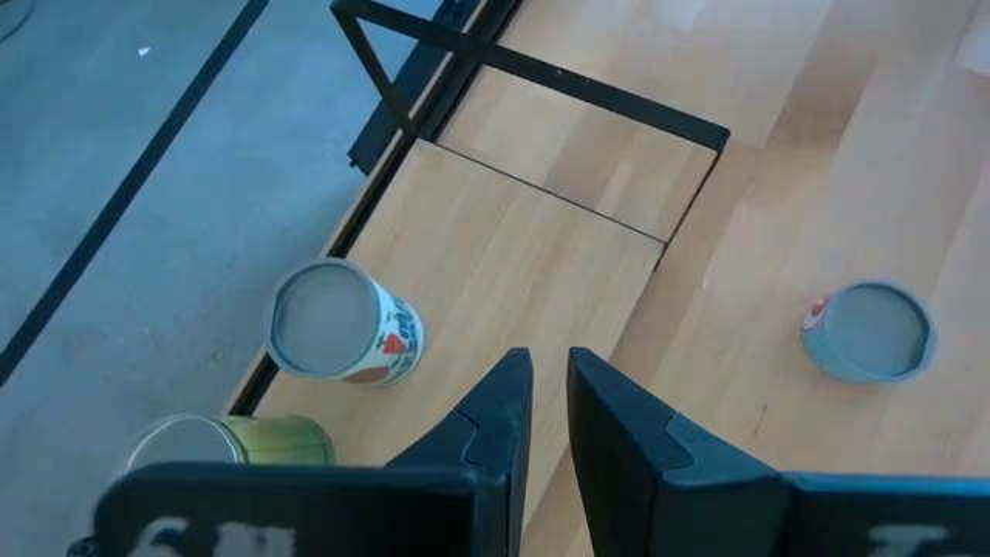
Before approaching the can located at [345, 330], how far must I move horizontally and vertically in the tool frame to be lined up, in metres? Left by 0.092 metres / down by 0.058 metres
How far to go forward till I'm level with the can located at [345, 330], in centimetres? About 14.4 centimetres
